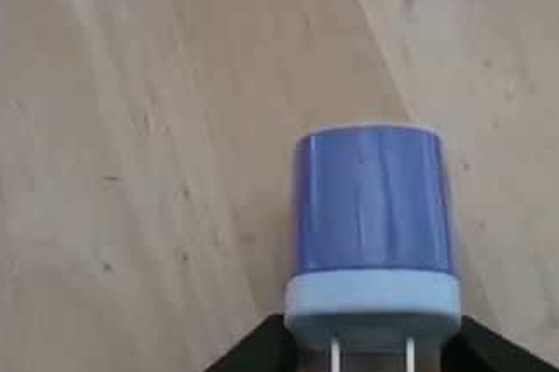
- gripper tip distance to the purple plug adapter located at column 372, row 240: 3.0 cm
